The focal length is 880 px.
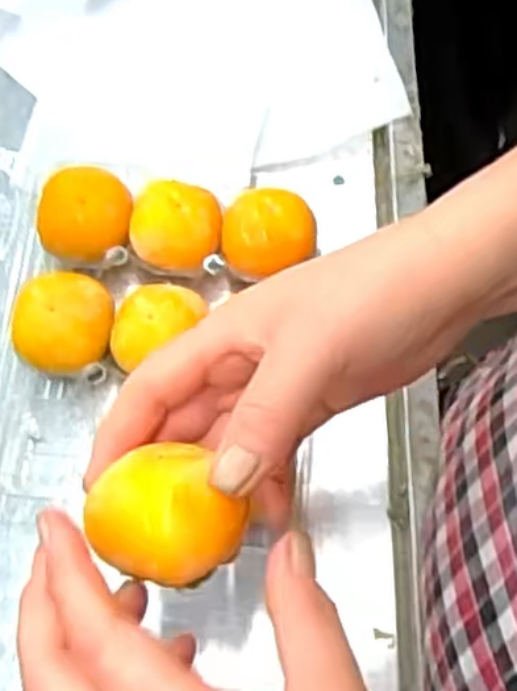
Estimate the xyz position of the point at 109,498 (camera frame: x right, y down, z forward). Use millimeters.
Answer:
(-49, 50, 290)

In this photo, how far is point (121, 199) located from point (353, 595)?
0.308 meters

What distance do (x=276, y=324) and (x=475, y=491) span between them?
0.123 meters

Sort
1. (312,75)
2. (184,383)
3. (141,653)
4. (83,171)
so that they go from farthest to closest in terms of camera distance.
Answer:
(312,75) → (83,171) → (184,383) → (141,653)

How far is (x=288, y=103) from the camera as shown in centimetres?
57.7

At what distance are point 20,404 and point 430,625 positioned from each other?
0.256 m

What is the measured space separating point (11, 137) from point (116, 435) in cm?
33.5

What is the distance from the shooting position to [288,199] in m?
0.497

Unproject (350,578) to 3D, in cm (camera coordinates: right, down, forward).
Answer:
(6.3, 15.9, 60.4)

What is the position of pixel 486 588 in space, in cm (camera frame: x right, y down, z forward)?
(8.6, 9.2, 33.8)

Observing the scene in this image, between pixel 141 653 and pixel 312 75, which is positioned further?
pixel 312 75

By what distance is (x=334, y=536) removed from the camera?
0.605m

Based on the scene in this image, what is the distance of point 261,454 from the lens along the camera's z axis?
0.289 m

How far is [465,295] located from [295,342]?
66 millimetres

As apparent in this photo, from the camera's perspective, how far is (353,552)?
60.6 centimetres

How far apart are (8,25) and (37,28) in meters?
0.020

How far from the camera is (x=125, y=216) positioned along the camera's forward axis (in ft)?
1.647

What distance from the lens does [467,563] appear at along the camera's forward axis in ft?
1.165

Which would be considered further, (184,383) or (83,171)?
(83,171)

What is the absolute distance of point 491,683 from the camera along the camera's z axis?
32.6cm

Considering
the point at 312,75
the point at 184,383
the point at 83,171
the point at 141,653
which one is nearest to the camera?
the point at 141,653

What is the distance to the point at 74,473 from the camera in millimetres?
485
